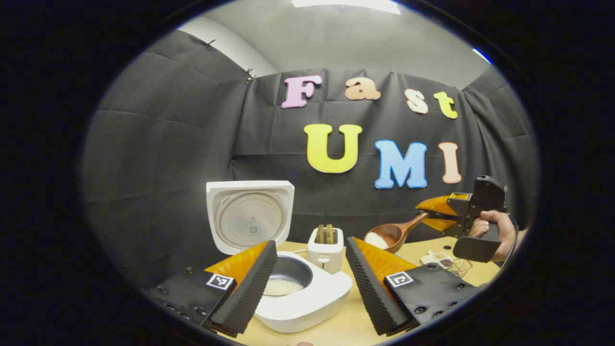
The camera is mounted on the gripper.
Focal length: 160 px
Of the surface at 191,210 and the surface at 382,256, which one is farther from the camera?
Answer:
surface at 191,210
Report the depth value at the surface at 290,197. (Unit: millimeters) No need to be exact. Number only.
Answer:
455
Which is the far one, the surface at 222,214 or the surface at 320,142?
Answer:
surface at 320,142
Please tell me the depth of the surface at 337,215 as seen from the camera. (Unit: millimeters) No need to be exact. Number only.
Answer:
880
